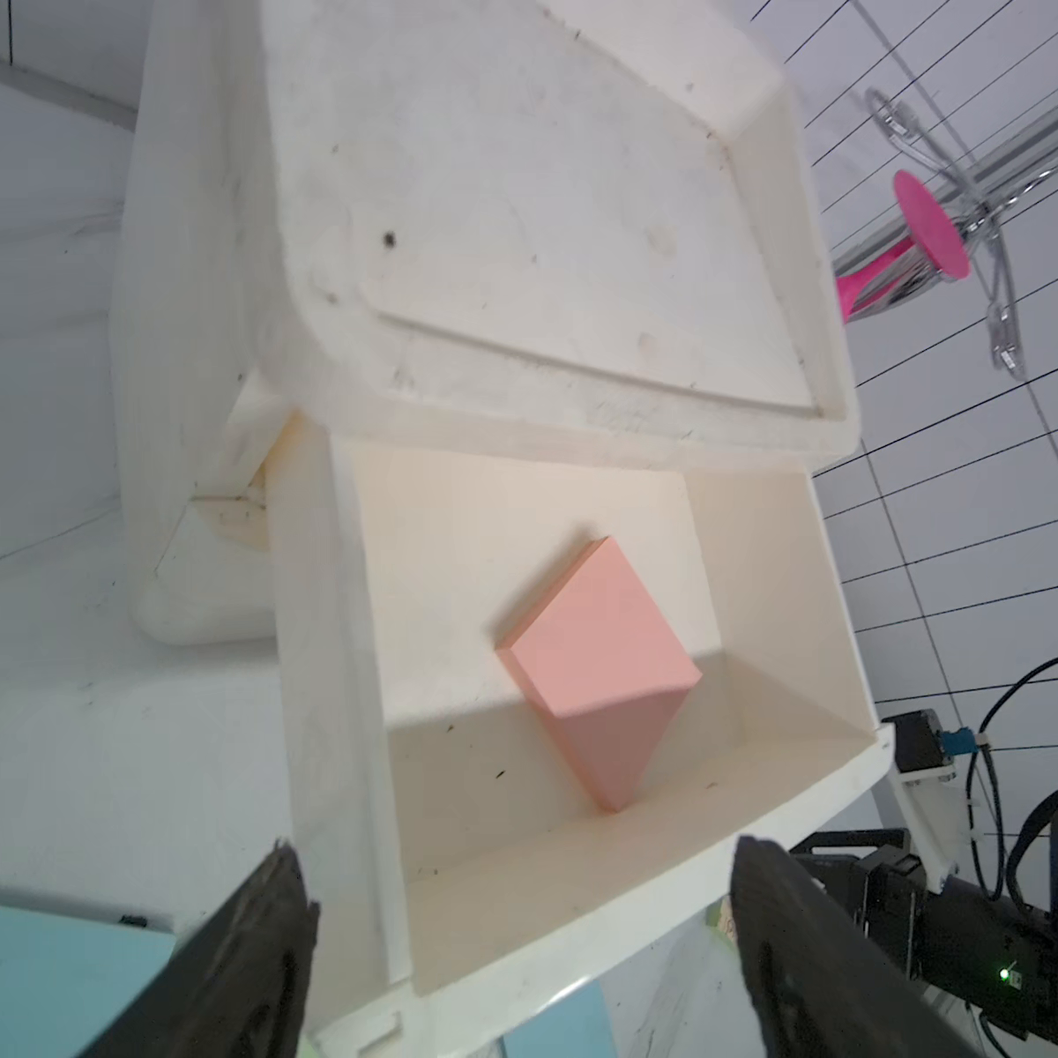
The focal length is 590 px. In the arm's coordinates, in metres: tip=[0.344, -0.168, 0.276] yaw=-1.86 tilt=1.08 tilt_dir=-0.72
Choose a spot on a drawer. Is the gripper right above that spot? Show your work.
Drawer: pixel (482, 949)
Spot straight below the gripper: (394, 861)
Error right in the image ≈ 0.027 m
Error up in the image ≈ -0.017 m
Image right, in the arm's axes = (cos(yaw), sin(yaw)) = (cos(-1.86), sin(-1.86)) = (-0.285, -0.958)
Image up, in the arm's axes = (-sin(yaw), cos(yaw)) = (0.958, -0.285)
Move = error right × image right + error up × image up = 0.027 × (-0.285, -0.958) + (-0.017) × (0.958, -0.285) = (-0.024, -0.021) m
New position = tip + move = (0.344, -0.168) + (-0.024, -0.021) = (0.320, -0.189) m
Distance to move = √((-0.024)² + (-0.021)²) = 0.032 m
Lined up (within 0.02 m)? 0.032 ≥ 0.02, so no
